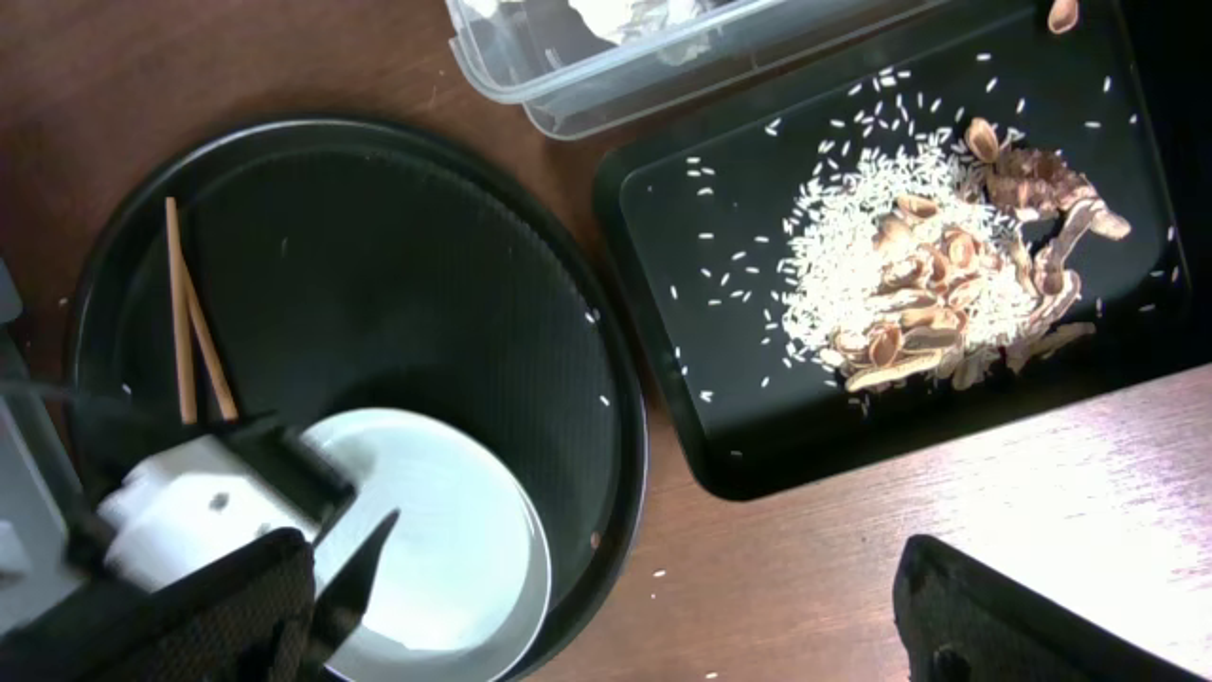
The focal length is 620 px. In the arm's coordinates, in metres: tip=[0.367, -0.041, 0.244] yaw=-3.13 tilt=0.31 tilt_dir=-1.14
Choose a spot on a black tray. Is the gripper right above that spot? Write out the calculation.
Black tray: pixel (781, 434)
Spot straight below the gripper: (662, 340)
Gap right in the image ~ 0.066 m
Gap up in the image ~ -0.051 m
Image right, in the arm's axes = (cos(yaw), sin(yaw)) = (cos(-3.13), sin(-3.13)) = (-1.000, -0.012)
Image up, in the arm's axes = (-sin(yaw), cos(yaw)) = (0.012, -1.000)
Move = gap right * image right + gap up * image up = 0.066 * (-1.000, -0.012) + (-0.051) * (0.012, -1.000) = (-0.067, 0.050) m
New position = tip + move = (0.367, -0.041) + (-0.067, 0.050) = (0.300, 0.009) m
Distance to move = sqrt((-0.067)**2 + 0.050**2) = 0.084 m
Lined up (within 0.02 m)? 0.084 >= 0.02, so no
